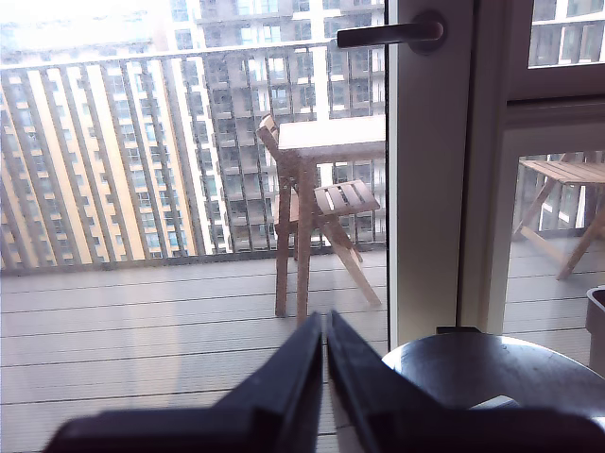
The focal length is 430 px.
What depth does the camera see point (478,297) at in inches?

around 28.0 in

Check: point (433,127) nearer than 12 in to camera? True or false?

false

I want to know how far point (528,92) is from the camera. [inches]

around 23.8 in

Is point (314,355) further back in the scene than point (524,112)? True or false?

false

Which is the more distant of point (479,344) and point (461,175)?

point (461,175)

